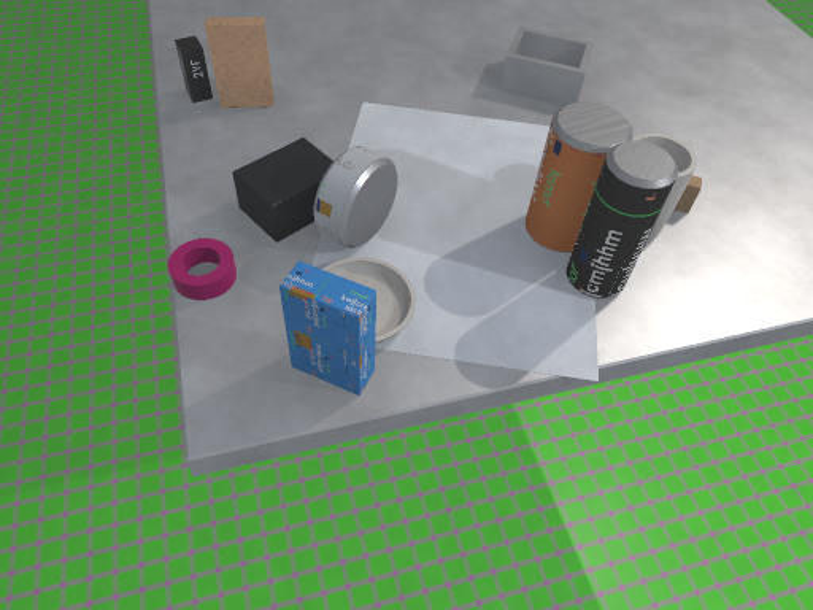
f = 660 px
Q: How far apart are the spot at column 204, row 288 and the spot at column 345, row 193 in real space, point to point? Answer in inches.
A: 6
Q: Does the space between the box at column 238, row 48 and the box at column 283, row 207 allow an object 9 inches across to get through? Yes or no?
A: no
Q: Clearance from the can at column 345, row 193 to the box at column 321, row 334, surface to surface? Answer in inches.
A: 3
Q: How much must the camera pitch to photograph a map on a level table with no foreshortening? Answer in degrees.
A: 39
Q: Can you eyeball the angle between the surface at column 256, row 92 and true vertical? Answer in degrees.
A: 0
